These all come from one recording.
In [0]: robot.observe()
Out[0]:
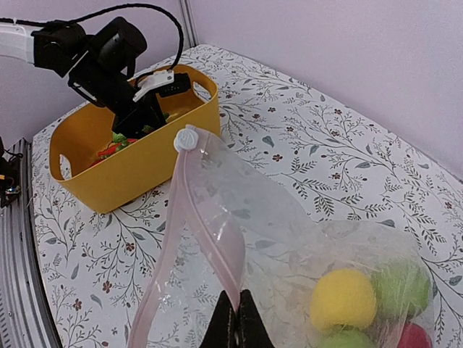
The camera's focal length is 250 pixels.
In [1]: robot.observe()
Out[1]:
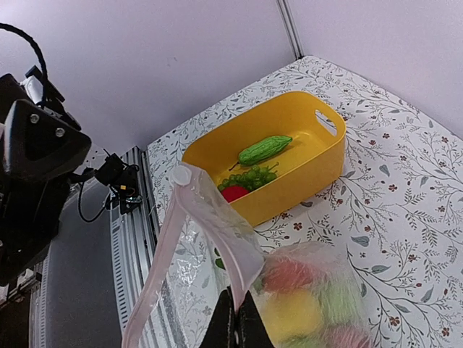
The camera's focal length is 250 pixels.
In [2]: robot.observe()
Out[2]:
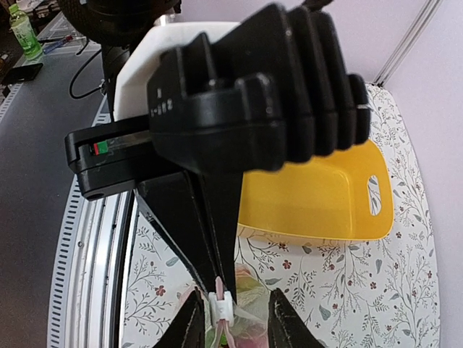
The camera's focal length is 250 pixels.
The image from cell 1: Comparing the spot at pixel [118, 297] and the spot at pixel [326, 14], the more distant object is the spot at pixel [326, 14].
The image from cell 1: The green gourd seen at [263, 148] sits 21.6 inches from the camera.
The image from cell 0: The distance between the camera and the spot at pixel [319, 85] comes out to 21.8 inches.
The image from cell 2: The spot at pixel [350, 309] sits 15.2 inches from the camera.
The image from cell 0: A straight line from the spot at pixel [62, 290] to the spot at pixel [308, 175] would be 17.8 inches long.
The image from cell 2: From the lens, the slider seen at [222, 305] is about 3.8 inches away.
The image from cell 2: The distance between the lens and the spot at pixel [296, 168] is 20.0 inches.
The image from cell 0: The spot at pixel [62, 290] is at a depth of 11.9 inches.
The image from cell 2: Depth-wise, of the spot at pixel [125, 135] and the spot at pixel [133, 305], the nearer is the spot at pixel [125, 135].
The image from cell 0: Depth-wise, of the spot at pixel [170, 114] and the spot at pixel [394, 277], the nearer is the spot at pixel [394, 277].
